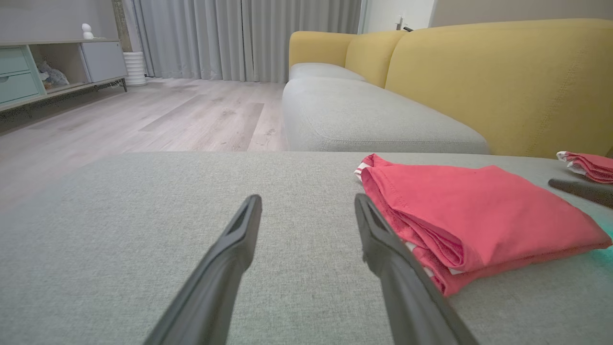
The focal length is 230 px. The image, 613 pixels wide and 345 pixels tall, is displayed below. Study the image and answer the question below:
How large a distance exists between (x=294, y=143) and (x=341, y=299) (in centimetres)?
67.8

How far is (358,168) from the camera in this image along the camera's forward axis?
1.021 feet

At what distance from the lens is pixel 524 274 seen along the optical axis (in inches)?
7.58

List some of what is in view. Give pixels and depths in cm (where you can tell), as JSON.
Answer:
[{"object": "cabinet", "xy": [43, 67]}, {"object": "garment", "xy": [470, 216], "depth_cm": 20.2}]

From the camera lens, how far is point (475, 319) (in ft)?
0.527

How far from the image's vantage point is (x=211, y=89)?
2.709 m

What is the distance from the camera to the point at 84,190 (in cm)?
28.0

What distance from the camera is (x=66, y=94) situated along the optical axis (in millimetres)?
2076

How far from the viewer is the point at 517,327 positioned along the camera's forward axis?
157 mm

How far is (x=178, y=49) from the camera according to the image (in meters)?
3.113

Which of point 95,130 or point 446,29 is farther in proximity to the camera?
point 95,130

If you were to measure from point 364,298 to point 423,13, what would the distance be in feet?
6.905

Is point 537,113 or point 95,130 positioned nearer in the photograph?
point 537,113

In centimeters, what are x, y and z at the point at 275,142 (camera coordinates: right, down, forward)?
(-18.6, -24.4, 142.4)

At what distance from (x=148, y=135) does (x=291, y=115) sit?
3.230ft

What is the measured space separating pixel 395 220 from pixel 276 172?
17.4cm

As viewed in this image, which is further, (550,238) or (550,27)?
(550,27)

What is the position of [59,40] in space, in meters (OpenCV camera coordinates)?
(-1.824, -1.047, 1.597)
